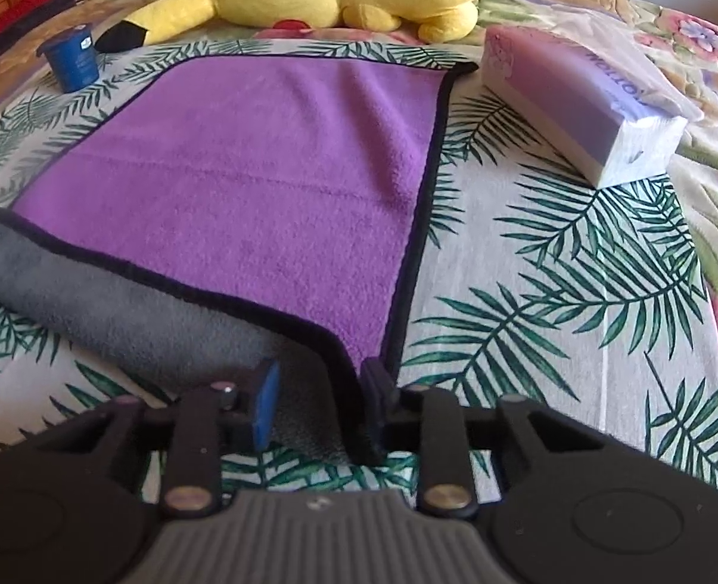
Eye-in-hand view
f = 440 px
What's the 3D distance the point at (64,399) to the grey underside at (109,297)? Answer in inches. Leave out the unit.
2.2
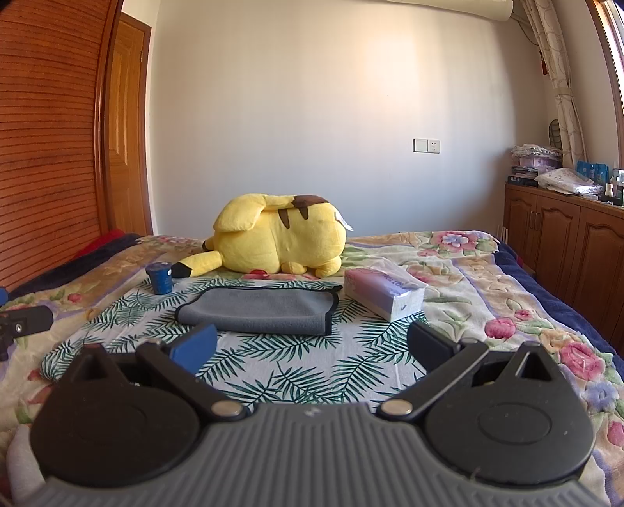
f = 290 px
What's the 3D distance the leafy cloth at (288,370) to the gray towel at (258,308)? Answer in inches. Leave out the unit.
7.2
